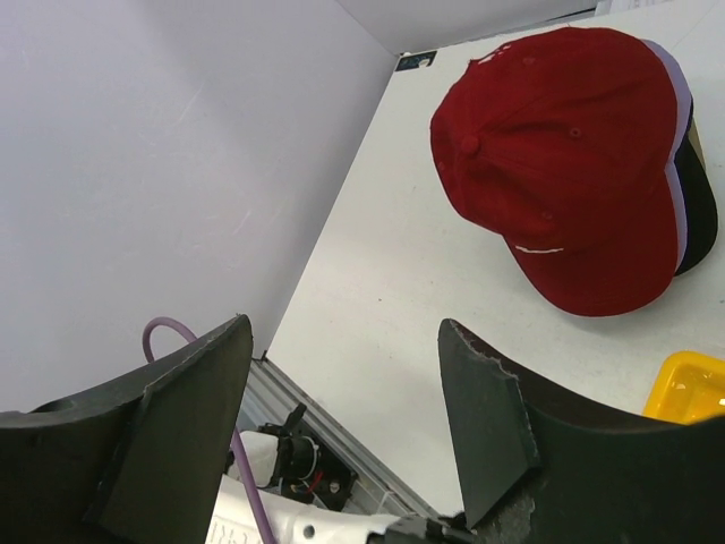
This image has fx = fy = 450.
1. To measure how far the red brim is from the gripper, holding the tape's zero end at the gripper, which way would the tape run as seen from the camera, right or left?
right
2. Scanning the photo from top to bottom, which of the red brim or the red hat would you reach first?
the red hat
3. If this picture were rotated 90 degrees clockwise, which of the red brim or the red hat would be further left?
the red brim
4. In the camera's view, which way, right or left, should the red brim be pushed to move it away from the gripper?
right
